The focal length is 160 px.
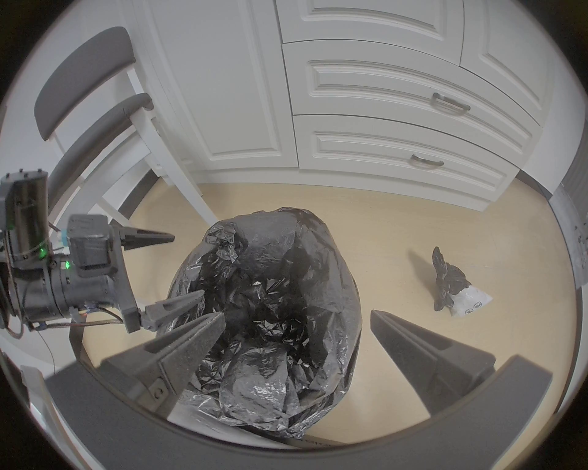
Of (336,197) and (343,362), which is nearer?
(343,362)

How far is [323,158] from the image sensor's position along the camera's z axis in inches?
18.15

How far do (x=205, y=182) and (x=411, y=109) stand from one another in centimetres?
82.8

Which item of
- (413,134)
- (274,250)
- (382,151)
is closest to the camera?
(274,250)

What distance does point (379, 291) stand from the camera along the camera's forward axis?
358 mm

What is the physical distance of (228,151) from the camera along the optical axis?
1.659ft

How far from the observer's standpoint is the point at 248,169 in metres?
0.574

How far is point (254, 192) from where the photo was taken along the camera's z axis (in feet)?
1.995

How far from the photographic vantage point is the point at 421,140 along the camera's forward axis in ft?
1.039

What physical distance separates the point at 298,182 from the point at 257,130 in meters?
0.235

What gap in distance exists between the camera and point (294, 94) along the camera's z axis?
1.021ft

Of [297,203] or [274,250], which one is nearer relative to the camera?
[274,250]

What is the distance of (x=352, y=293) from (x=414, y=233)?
0.424m

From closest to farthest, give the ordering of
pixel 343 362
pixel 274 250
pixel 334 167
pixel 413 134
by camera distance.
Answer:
pixel 343 362 < pixel 274 250 < pixel 413 134 < pixel 334 167

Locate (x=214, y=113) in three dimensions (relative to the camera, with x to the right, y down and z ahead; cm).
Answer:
(-24.3, -37.2, 37.9)

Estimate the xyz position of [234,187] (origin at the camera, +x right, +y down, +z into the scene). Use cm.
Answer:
(-25.5, -20.8, 64.2)

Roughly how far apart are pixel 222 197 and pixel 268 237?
53.1 cm

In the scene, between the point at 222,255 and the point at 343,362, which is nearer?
the point at 343,362

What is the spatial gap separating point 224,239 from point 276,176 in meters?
0.444

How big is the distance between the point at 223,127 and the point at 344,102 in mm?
365

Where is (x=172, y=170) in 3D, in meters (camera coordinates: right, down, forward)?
(-0.214, -0.115, 0.226)

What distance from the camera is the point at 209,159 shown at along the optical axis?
54.6 centimetres

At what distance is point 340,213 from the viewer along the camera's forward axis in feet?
1.643
